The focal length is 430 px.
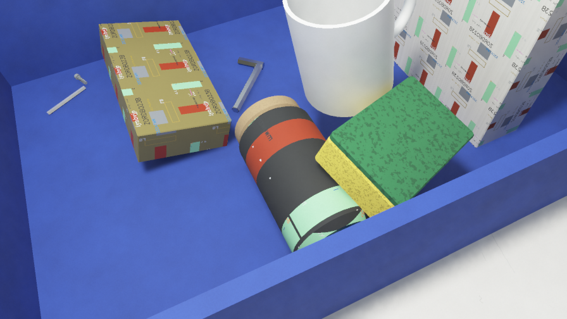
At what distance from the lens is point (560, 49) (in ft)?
1.149

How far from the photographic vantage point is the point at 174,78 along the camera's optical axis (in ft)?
1.431

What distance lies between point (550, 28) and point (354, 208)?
0.653 ft

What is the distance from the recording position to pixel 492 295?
34.6cm

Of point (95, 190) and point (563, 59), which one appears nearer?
point (95, 190)

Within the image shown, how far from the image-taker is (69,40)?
19.17 inches

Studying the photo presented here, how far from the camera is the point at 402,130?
1.045 feet

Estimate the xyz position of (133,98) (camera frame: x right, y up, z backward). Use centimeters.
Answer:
(-14.2, 5.8, -40.4)

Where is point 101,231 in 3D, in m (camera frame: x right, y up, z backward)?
(-0.164, -0.065, -0.384)

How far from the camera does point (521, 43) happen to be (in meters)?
0.335

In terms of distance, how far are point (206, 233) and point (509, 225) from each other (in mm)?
272

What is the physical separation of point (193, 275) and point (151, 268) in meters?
0.037

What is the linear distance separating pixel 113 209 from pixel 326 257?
0.240 metres

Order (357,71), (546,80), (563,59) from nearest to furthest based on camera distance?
(357,71)
(546,80)
(563,59)

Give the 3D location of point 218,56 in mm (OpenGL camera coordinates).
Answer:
(-79, 125, -521)

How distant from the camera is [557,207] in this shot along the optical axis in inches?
15.43

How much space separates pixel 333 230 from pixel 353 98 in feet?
0.351

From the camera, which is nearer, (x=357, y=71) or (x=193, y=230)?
(x=357, y=71)

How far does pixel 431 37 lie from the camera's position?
0.431 m

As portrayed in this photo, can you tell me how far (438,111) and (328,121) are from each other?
0.137m

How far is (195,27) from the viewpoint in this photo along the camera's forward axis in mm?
546

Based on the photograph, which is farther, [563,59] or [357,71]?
[563,59]

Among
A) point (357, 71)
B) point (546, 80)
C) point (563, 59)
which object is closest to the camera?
point (357, 71)
